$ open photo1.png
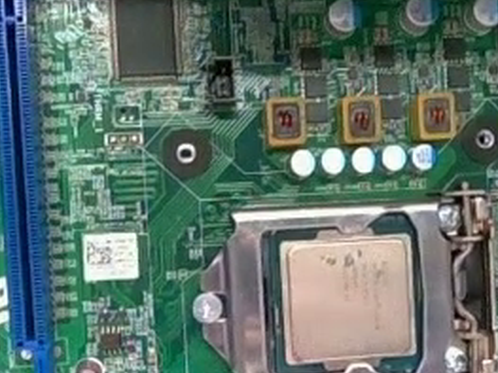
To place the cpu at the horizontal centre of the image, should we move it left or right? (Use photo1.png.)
left
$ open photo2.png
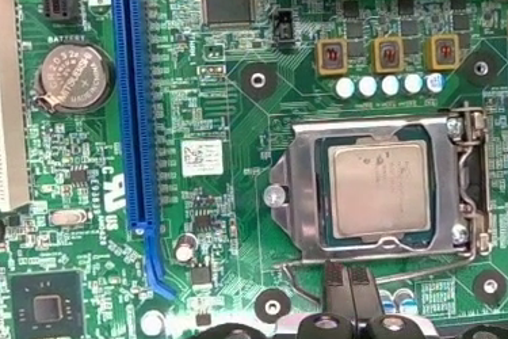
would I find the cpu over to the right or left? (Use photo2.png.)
right
